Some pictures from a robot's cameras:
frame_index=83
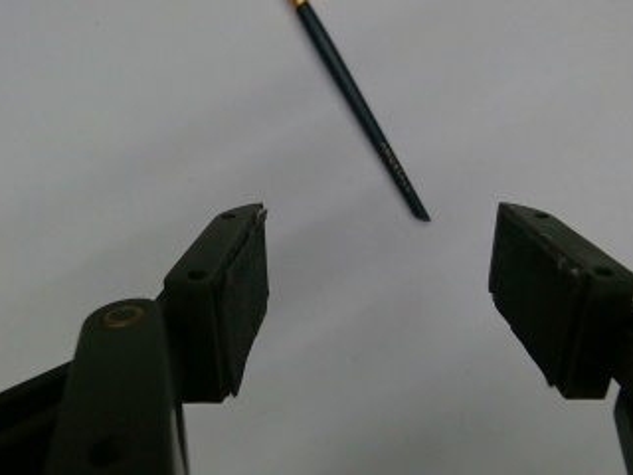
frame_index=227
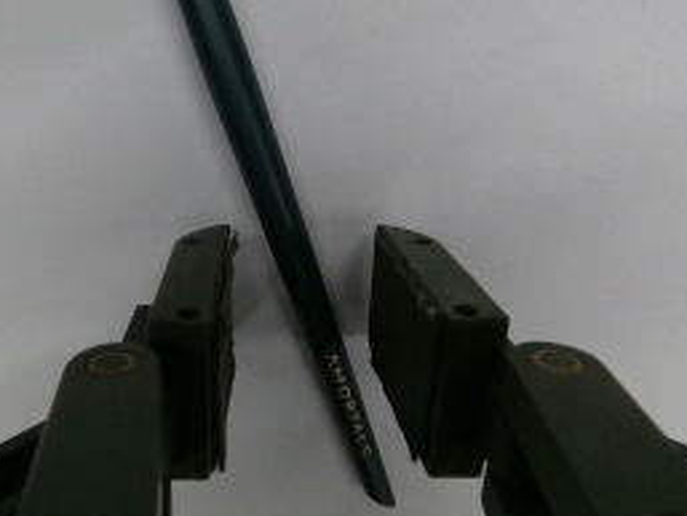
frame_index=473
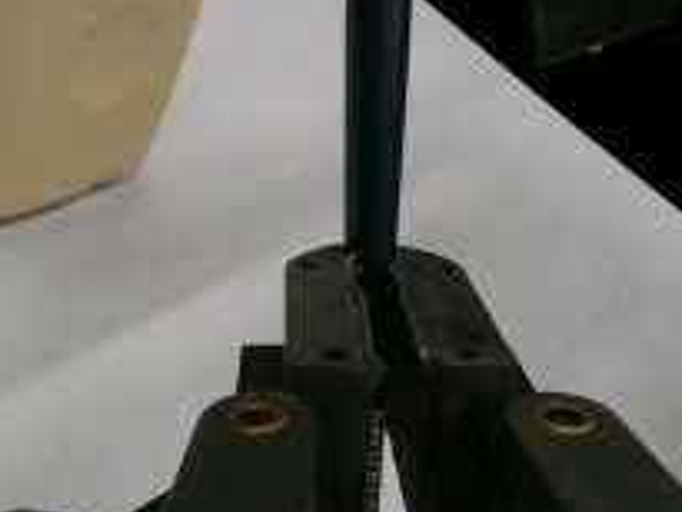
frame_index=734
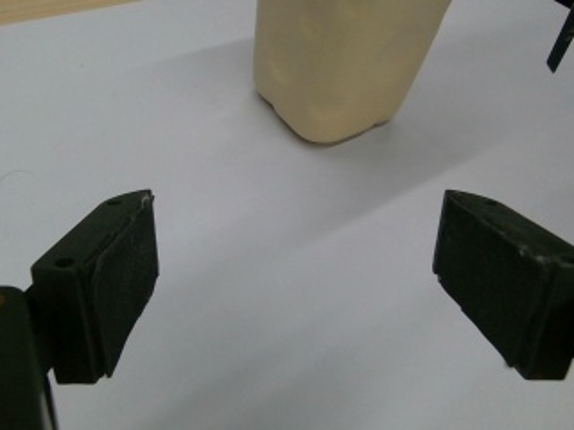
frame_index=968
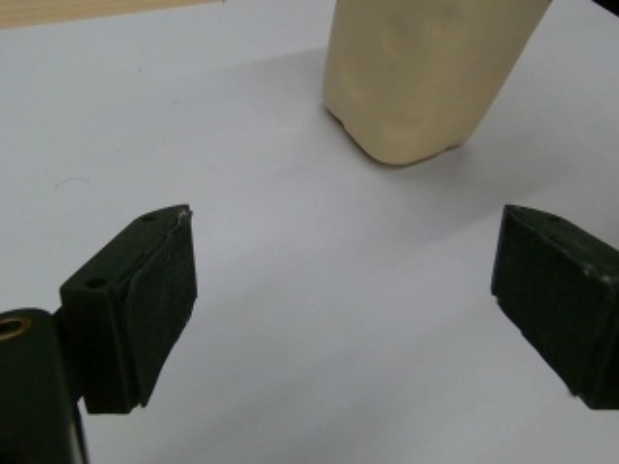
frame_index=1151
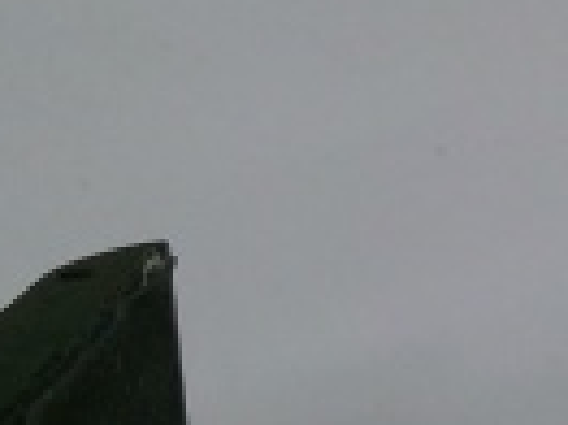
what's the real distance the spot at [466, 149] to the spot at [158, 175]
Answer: 79 millimetres
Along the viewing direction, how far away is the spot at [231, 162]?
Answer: 248 millimetres
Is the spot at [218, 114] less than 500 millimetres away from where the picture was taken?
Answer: yes
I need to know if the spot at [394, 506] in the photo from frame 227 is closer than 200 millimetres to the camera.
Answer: yes
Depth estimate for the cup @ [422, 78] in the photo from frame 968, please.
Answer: 198 millimetres
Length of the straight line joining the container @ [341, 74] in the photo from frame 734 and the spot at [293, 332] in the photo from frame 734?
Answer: 131 millimetres
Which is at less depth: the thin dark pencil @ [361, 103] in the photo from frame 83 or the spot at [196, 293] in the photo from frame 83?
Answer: the spot at [196, 293] in the photo from frame 83
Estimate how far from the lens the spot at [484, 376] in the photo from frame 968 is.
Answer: 184 millimetres
